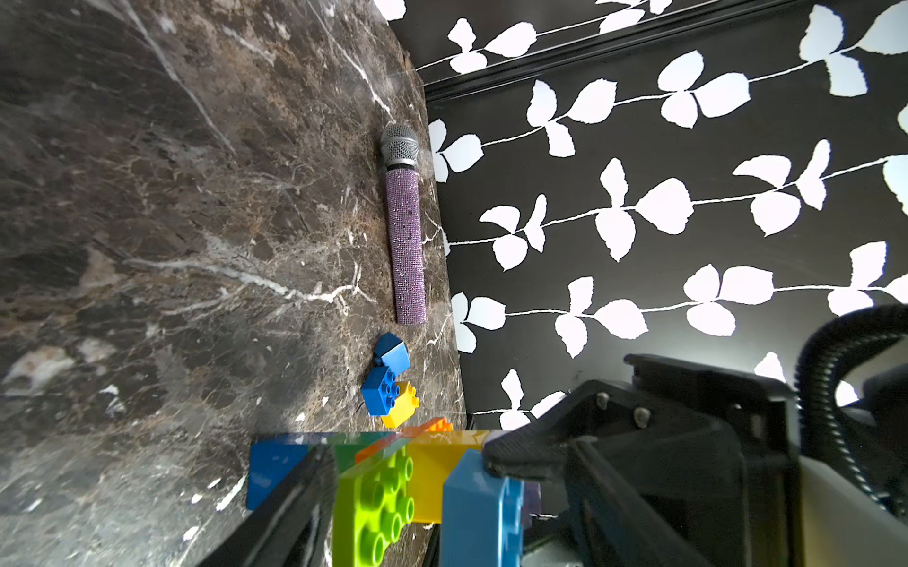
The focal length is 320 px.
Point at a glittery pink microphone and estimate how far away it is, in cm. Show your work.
Location: (398, 138)
Edges: (398, 124), (408, 324)
Size in the image = √((408 - 398)² + (324 - 124)²) = 200 px
True size ≈ 23.4 cm
Distance from the camera = focal length · true size / size in the image = 320 · 23.4 / 200 = 37.4 cm
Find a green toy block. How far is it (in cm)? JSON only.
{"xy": [373, 504], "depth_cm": 11.4}
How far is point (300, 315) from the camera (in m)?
0.236
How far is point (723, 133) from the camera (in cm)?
63.2
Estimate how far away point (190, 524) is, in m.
0.149
